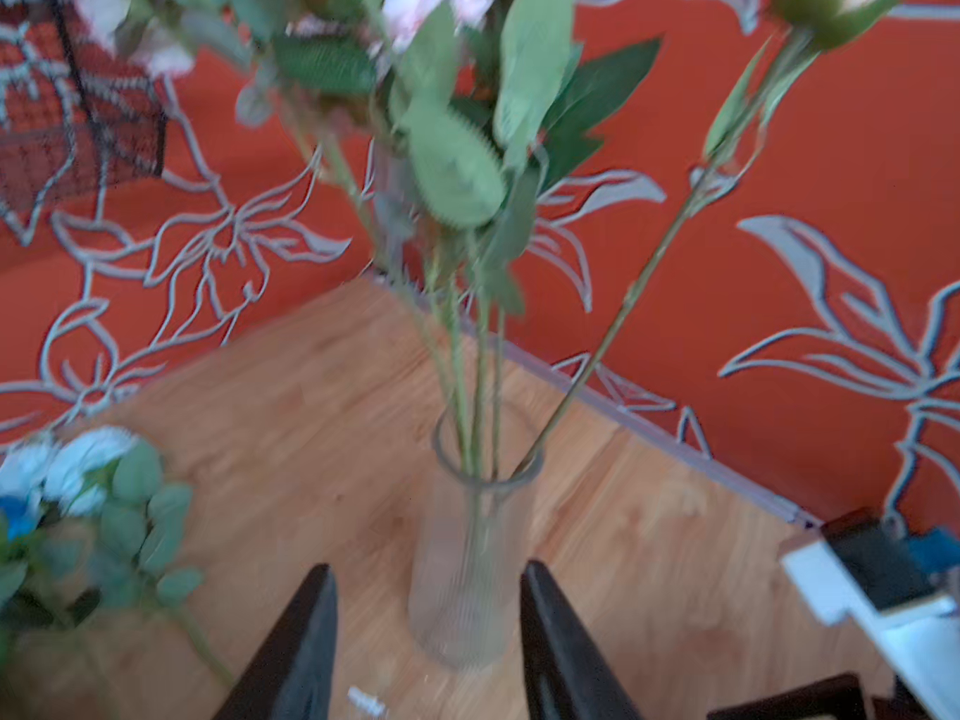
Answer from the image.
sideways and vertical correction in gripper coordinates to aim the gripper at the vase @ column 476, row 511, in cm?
3.4 centimetres to the right, 13.8 centimetres down
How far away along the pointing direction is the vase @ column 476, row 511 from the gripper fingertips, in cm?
about 14.2 centimetres
